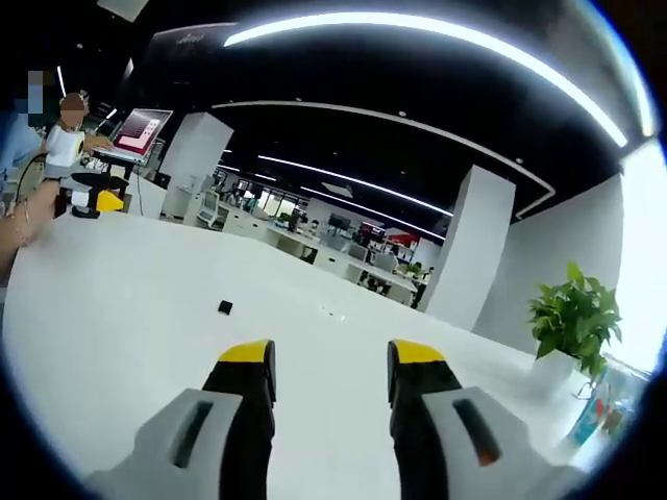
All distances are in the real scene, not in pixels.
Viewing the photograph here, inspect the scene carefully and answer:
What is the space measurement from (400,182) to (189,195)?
13.054ft

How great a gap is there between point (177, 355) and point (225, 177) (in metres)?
4.797

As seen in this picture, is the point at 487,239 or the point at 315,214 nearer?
the point at 487,239

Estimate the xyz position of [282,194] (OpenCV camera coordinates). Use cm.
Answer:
(-98.5, -104.4, 412.8)

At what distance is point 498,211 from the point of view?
2.052m

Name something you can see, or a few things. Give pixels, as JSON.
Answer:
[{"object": "stand", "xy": [132, 157]}, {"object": "potted plant", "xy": [576, 313]}, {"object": "white table", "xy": [126, 302]}]

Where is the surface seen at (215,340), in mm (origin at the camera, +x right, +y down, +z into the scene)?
(-148, 116, 229)

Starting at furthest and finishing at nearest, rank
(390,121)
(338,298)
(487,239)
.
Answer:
(390,121) > (487,239) > (338,298)

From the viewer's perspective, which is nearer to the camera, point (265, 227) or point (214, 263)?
point (214, 263)

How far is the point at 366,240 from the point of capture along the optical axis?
4.121 meters

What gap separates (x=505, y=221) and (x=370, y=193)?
8.669 feet

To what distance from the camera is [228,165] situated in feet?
13.805

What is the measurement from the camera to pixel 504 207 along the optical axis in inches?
79.63

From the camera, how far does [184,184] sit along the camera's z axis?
10.753ft

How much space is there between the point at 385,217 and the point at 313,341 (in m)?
4.124

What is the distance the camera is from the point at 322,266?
2.442 m

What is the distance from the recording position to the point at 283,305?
0.446 meters

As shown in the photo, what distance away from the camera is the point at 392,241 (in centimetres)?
423.0
